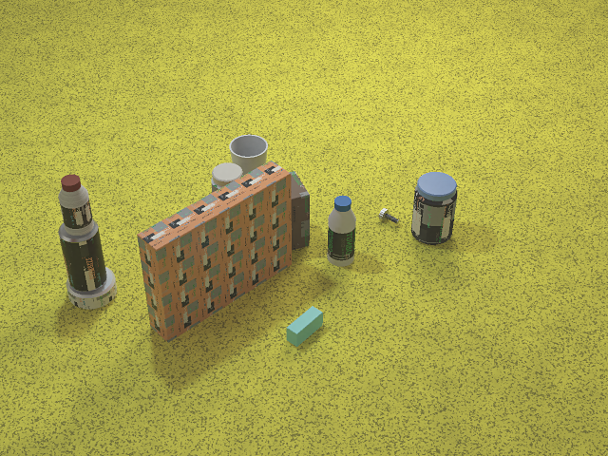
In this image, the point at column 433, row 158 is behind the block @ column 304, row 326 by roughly 0.40 m.
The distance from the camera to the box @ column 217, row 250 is 1.63 m.
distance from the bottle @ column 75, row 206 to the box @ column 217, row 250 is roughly 0.24 m
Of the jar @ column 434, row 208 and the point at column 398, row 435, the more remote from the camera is the jar @ column 434, row 208.
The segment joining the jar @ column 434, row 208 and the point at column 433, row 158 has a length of 0.29 m.
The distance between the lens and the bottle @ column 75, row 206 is 1.59 m.
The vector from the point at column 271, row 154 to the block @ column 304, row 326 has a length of 0.53 m.
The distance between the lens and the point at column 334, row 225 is 1.75 m.
